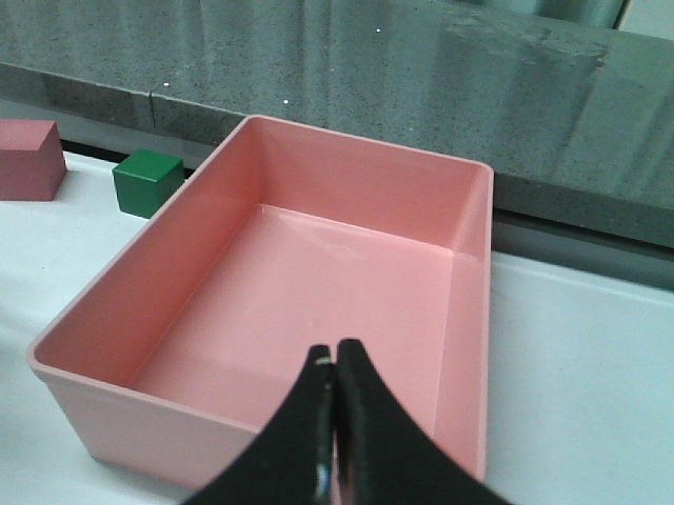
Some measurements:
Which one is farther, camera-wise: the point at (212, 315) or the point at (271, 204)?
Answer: point at (271, 204)
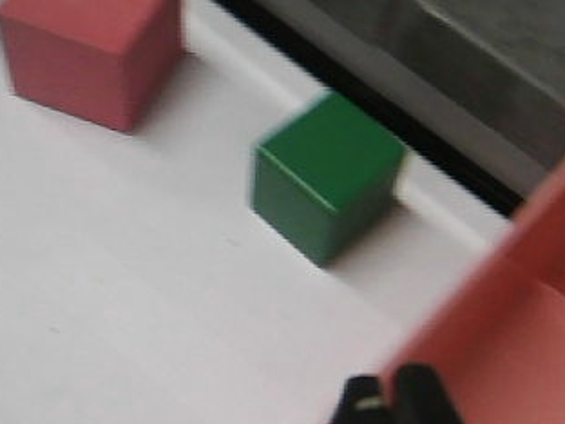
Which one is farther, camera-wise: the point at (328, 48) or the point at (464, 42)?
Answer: point at (328, 48)
